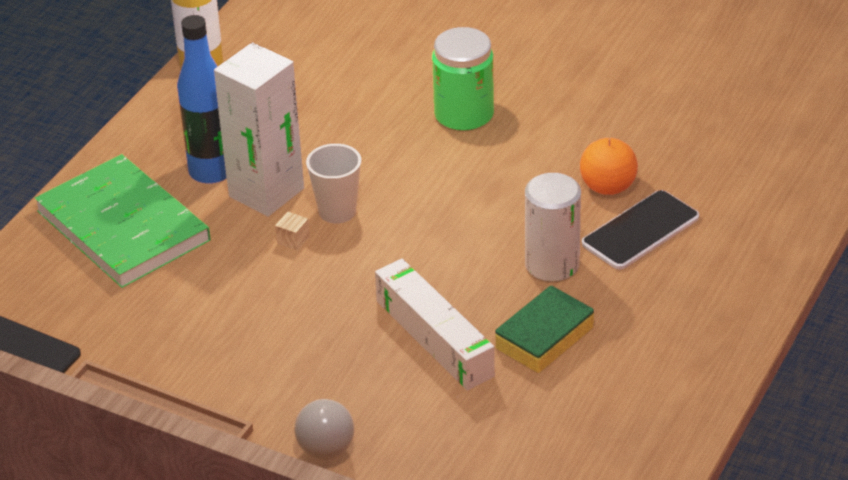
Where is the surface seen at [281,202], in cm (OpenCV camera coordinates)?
(-18.0, -4.7, 272.6)

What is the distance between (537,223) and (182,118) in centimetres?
48.8

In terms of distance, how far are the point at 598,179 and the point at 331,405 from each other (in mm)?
519

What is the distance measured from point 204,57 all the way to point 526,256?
46.6 cm

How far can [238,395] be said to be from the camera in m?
2.48

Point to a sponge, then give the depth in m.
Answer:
(544, 328), 2.503 m

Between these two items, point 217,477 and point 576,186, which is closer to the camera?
point 217,477

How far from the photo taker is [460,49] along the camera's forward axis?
277.4cm

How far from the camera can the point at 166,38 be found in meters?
4.53

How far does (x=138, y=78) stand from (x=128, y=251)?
183.4 centimetres

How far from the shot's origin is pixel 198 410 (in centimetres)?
245.5

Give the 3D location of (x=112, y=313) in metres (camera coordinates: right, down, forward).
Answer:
(-0.373, 0.088, 2.590)

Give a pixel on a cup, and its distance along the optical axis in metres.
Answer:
[335, 181], 2.646 metres

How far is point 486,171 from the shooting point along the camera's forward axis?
9.090 feet

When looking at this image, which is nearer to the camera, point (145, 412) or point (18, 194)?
point (145, 412)

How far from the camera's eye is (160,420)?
5.675ft

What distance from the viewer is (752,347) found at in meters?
2.51

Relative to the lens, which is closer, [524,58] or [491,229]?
[491,229]

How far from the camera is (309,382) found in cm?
249.1
